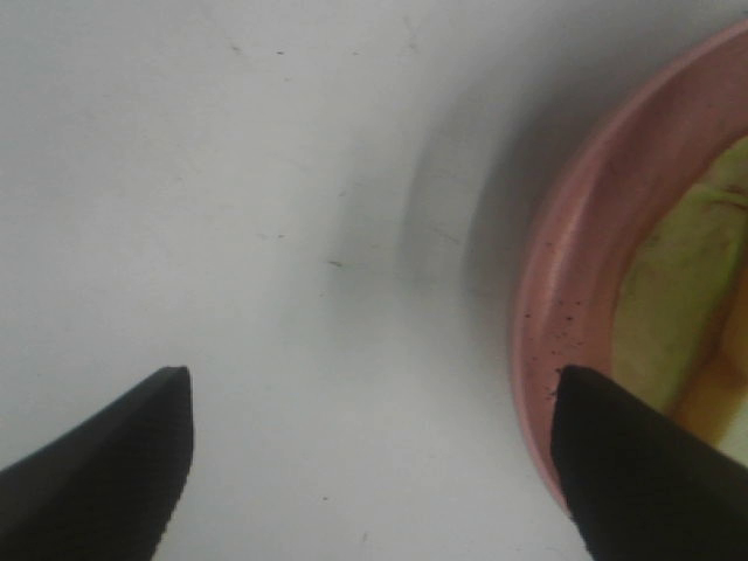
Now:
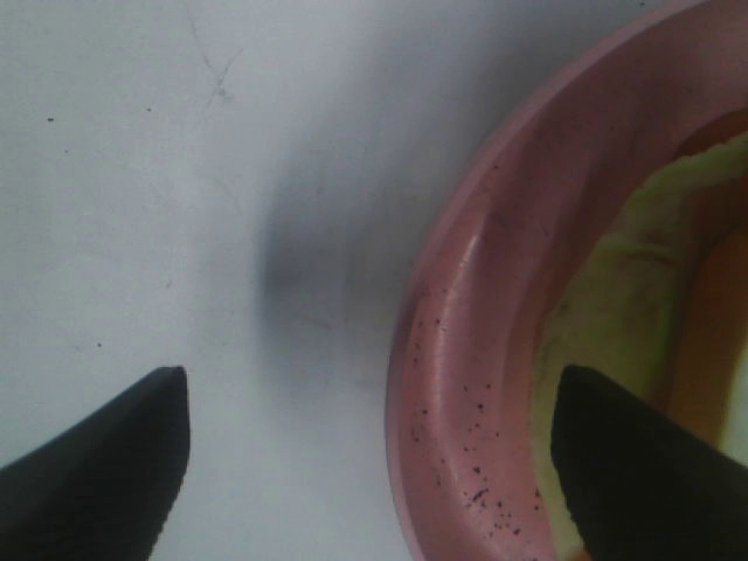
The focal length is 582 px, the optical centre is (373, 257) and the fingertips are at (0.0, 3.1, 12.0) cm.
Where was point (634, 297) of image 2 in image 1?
[712, 234]
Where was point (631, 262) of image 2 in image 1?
[713, 206]
